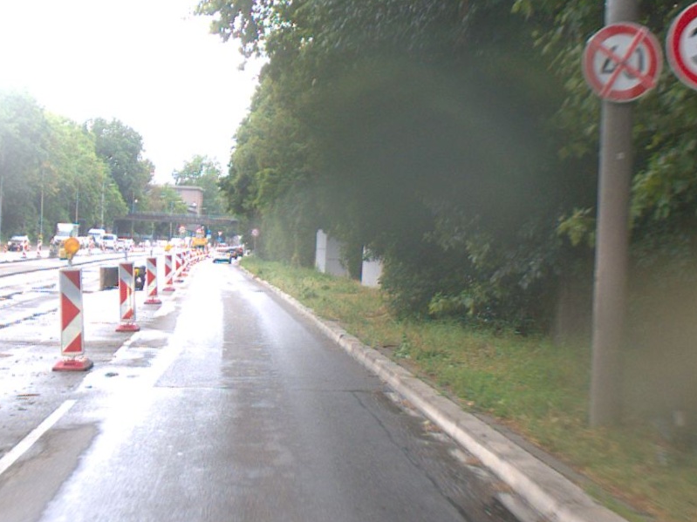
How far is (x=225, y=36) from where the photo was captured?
103 feet

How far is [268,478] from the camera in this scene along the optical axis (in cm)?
946

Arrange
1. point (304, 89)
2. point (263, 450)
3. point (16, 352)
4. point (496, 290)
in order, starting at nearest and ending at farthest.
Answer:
point (263, 450) < point (16, 352) < point (496, 290) < point (304, 89)

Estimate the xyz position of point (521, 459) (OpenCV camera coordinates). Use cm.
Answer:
(118, 130, 973)

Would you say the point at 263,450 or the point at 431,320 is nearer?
the point at 263,450

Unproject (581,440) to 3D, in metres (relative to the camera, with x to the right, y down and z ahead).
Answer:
(1.73, 1.28, 10.60)

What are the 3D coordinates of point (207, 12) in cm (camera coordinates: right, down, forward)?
(-319, -535, 3158)

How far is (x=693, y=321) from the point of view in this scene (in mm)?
18113

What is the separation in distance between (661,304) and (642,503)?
10325mm

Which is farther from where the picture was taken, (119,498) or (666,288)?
(666,288)

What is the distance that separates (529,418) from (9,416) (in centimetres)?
465

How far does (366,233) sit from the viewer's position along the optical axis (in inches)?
1062

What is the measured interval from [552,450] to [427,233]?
15.7 metres

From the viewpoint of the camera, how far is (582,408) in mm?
12151

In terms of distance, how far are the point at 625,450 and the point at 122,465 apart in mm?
3550

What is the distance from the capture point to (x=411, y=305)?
26572 mm

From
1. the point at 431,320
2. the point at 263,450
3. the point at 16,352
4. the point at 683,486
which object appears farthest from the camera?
the point at 431,320

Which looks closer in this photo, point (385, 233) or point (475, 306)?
point (475, 306)

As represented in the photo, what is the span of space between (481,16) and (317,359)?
214 inches

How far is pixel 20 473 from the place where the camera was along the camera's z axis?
946cm

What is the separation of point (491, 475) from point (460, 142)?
934cm

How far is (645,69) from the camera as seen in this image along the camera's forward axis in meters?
10.7

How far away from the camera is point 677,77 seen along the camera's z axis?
32.4ft
